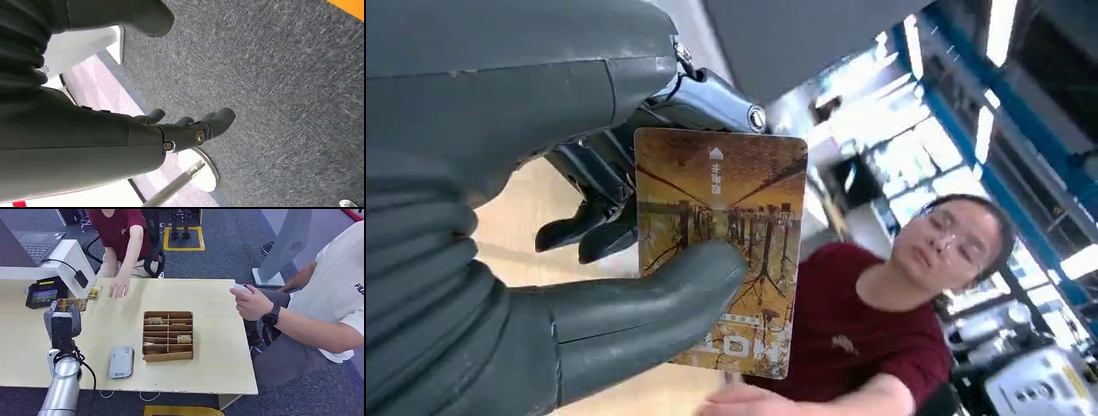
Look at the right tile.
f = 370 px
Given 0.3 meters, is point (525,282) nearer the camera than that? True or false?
False.
